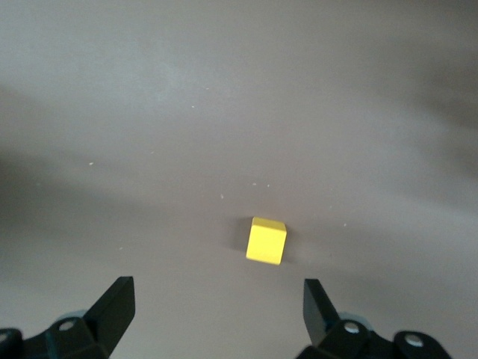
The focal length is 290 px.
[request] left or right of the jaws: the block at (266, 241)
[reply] right
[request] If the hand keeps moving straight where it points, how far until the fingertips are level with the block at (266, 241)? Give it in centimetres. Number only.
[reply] 23.9
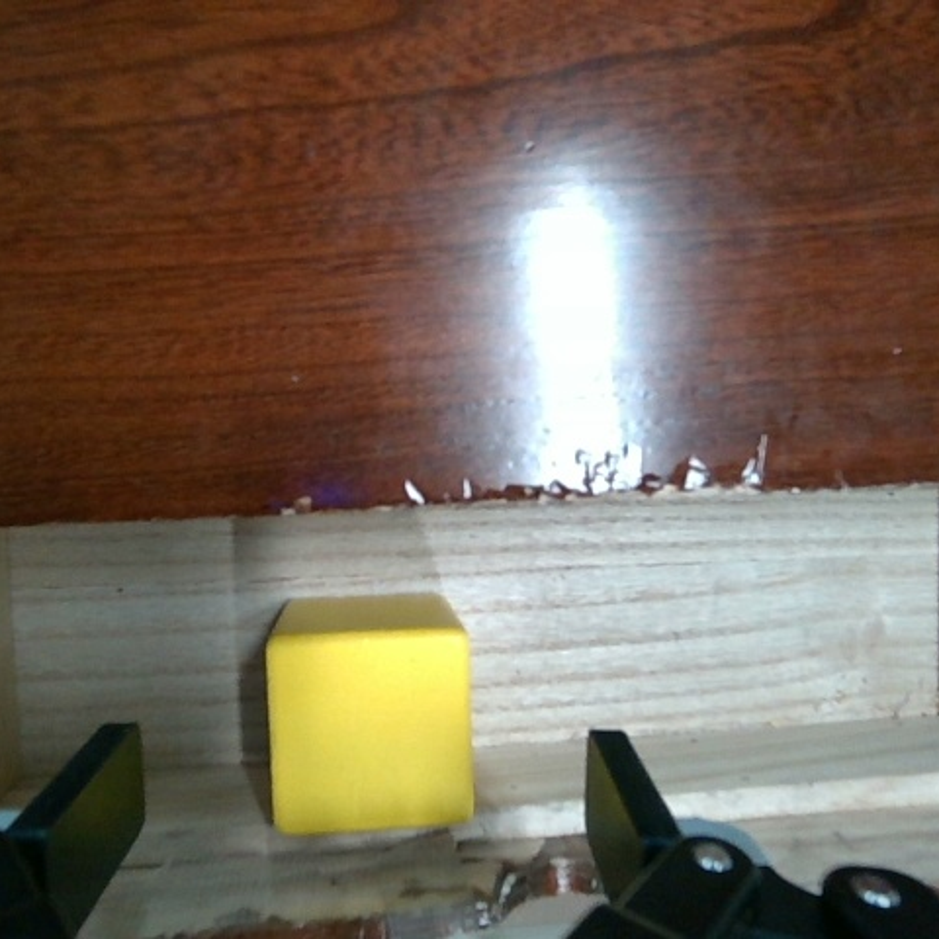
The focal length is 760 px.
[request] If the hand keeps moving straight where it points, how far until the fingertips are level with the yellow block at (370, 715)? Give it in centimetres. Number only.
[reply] 2.0
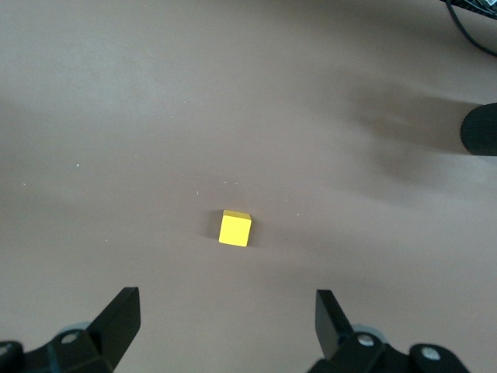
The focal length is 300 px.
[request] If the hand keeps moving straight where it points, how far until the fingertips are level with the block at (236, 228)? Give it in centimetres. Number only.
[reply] 35.7
